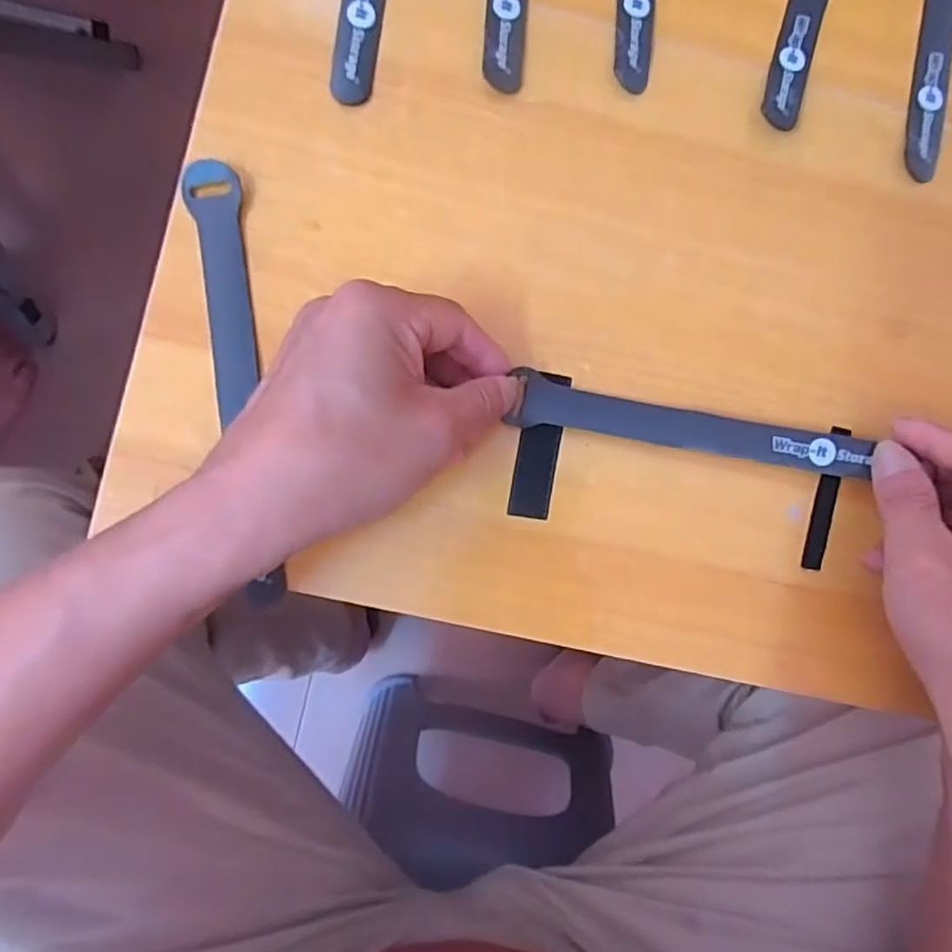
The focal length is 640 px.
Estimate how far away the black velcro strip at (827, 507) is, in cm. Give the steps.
Endpoints: (841, 427), (809, 571)
Real size ≈ 7.2 cm
Size in pixels = √((841 − 809)² + (571 − 427)²) = 148 px
Distance = focal length × real size ÷ size in pixels = 640 × 7.2 ÷ 148 = 31.1 cm
